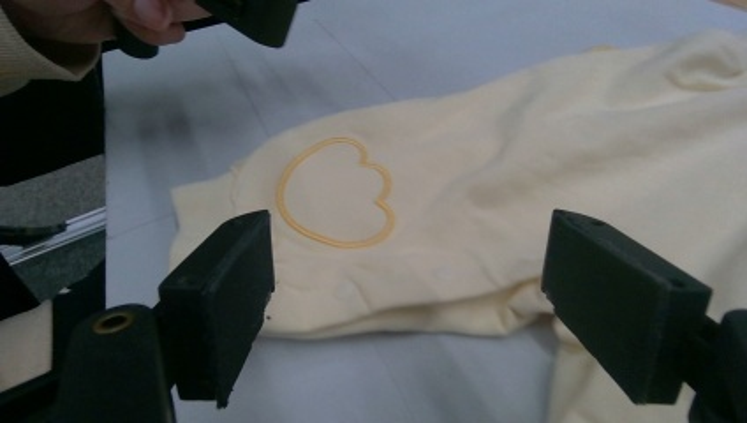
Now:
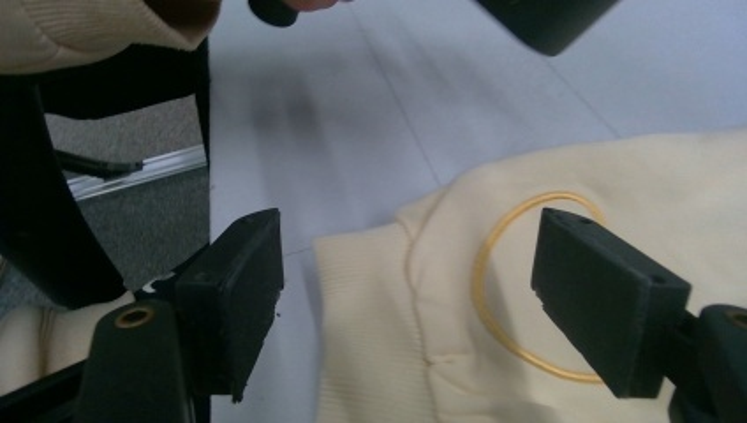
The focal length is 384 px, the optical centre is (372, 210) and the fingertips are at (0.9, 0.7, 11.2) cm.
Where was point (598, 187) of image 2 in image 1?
[362, 133]
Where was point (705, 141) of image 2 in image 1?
[436, 100]
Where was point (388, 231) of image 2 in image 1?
[223, 178]
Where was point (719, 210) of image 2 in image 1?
[439, 138]
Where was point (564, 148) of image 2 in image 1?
[340, 112]
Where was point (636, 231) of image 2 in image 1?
[386, 156]
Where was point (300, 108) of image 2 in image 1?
[177, 121]
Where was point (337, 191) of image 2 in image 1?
[203, 171]
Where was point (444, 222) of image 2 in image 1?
[256, 166]
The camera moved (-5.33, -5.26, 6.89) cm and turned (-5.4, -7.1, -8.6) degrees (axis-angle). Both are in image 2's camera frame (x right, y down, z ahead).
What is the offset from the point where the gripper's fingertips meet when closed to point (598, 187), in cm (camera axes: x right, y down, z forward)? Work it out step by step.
Match in image 1: (362, 133)
Lens distortion: small
Corrected for the turn = (362, 133) rotated by (5.4, 7.1, 8.6) degrees = (425, 97)
Disparity in x = 425 − 598 = -173 px
Pixels from centre = 425 − 372 = 53 px
Depth = (focal length × move right − pixels from centre × move ahead) ÷ disparity = (384 × (-5.33) − 53 × 6.89) ÷ (-173) = (-2046.72 − 365.17) ÷ (-173) = -2411.89 ÷ (-173) = 13.9 cm
Right of the camera = (x − centre x) × depth ÷ focal length = (598 − 372) × 13.9 ÷ 384 = 8.2 cm
Down from the camera = (y − centre y) × depth ÷ focal length = (187 − 210) × 13.9 ÷ 384 = -0.8 cm
From the fingertips = (right, down, depth) − fingertips = (8.2, -0.8, 13.9) − (0.9, 0.7, 11.2) = (7.3, -1.5, 2.7) cm
If I closed now, would that point be between the fingertips? no
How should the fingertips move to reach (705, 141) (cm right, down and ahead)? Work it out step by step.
Match in image 1: (436, 100)
Lens distortion: small
Corrected for the turn = (436, 100) rotated by (5.4, 7.1, 8.6) degrees = (509, 71)
Disparity in x = 509 − 705 = -196 px
Pixels from centre = 509 − 372 = 137 px
Depth = (focal length × move right − pixels from centre × move ahead) ÷ disparity = (384 × (-5.33) − 137 × 6.89) ÷ (-196) = (-2046.72 − 943.93) ÷ (-196) = -2990.65 ÷ (-196) = 15.3 cm
Right of the camera = (x − centre x) × depth ÷ focal length = (705 − 372) × 15.3 ÷ 384 = 13.3 cm
Down from the camera = (y − centre y) × depth ÷ focal length = (141 − 210) × 15.3 ÷ 384 = -2.7 cm
From the fingertips = (right, down, depth) − fingertips = (13.3, -2.7, 15.3) − (0.9, 0.7, 11.2) = (12.4, -3.4, 4.1) cm
If I closed now, would that point be between the fingertips? no
